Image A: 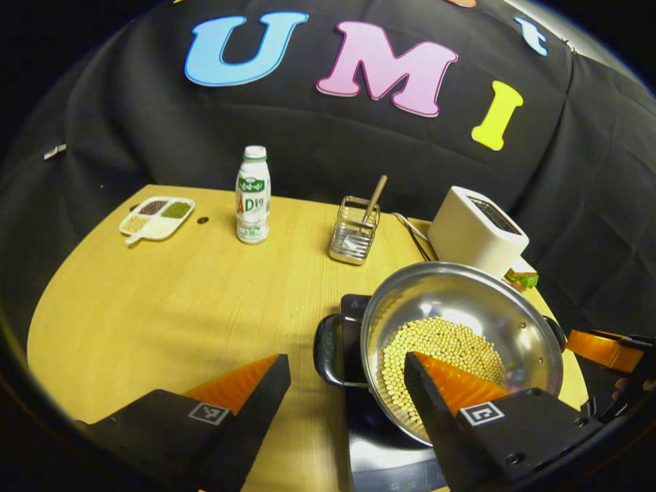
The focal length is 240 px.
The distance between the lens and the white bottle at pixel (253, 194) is 391 mm.
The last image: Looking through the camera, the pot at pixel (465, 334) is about 275 mm away.
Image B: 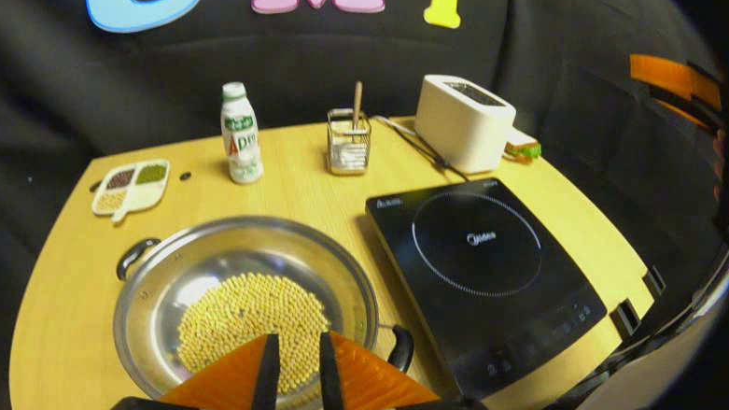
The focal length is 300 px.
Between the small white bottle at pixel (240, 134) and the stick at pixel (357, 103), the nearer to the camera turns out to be the small white bottle.
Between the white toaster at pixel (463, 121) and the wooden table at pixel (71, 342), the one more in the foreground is the wooden table.
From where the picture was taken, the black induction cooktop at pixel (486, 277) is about 342 mm away.
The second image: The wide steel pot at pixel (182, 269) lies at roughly 307 mm from the camera.
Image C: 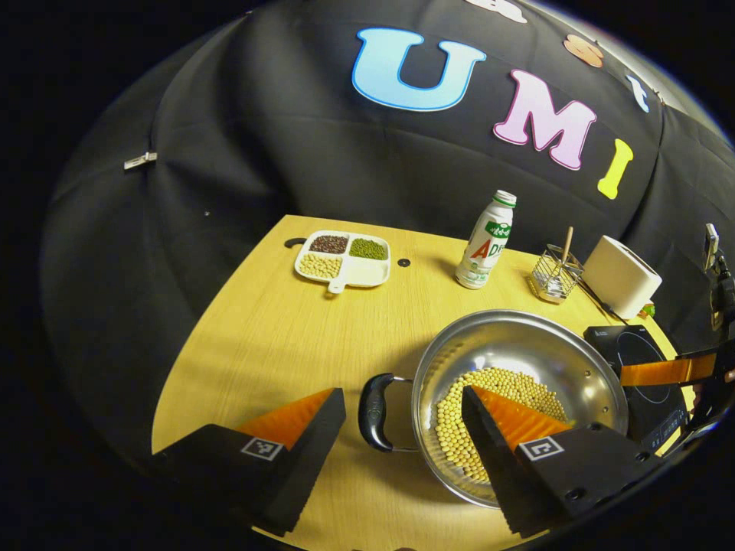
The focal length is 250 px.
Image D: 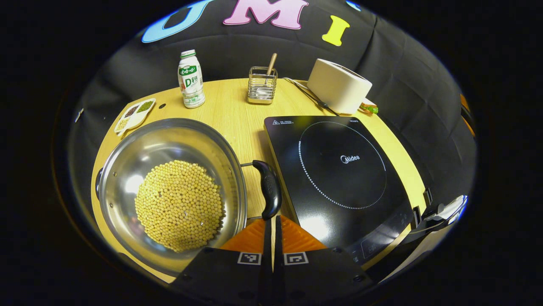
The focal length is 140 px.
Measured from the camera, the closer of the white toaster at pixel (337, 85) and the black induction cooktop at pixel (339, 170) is the black induction cooktop.
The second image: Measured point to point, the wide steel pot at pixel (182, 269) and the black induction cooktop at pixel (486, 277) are 376 mm apart.
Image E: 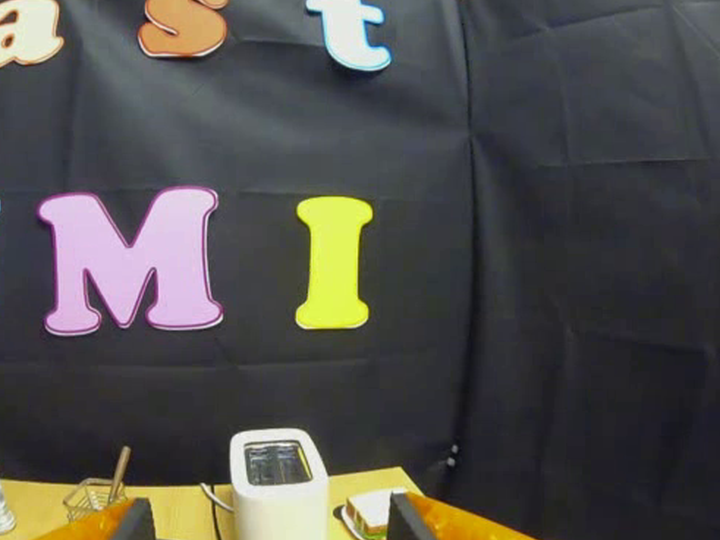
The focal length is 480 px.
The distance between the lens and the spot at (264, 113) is 1009 mm.
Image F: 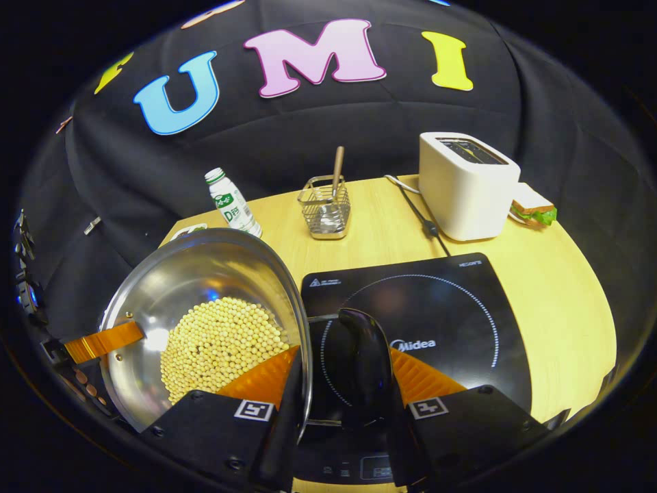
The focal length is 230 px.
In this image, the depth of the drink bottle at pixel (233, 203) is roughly 414 mm.
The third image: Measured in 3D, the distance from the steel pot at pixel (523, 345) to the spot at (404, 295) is 204 mm.
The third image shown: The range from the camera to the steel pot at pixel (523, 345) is 268 mm.
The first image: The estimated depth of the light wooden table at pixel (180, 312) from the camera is 301 mm.
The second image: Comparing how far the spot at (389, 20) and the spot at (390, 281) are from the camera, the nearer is the spot at (390, 281).
